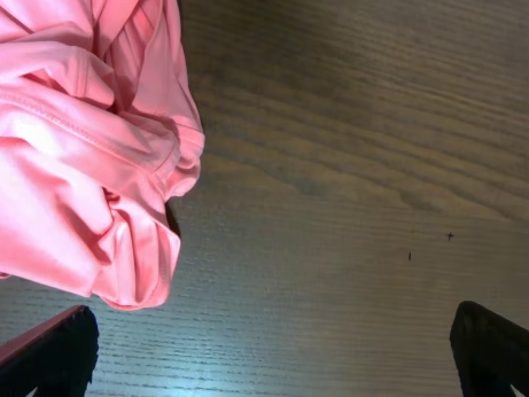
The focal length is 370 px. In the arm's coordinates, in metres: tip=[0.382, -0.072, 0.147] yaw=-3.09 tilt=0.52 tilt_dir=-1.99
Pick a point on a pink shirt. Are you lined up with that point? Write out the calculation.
Pink shirt: pixel (51, 132)
Spot straight below the gripper: (204, 242)
Offset right in the image ~ -0.079 m
Offset up in the image ~ 0.061 m
Image right, in the arm's axes = (cos(yaw), sin(yaw)) = (cos(-3.09), sin(-3.09)) = (-0.999, -0.052)
Image up, in the arm's axes = (-sin(yaw), cos(yaw)) = (0.052, -0.999)
Move = offset right * image right + offset up * image up = -0.079 * (-0.999, -0.052) + 0.061 * (0.052, -0.999) = (0.082, -0.057) m
Target = tip + move = (0.382, -0.072) + (0.082, -0.057) = (0.464, -0.129) m
Distance to move = sqrt(0.082**2 + (-0.057)**2) = 0.100 m
Lined up (within 0.02 m)? 0.100 >= 0.02, so no
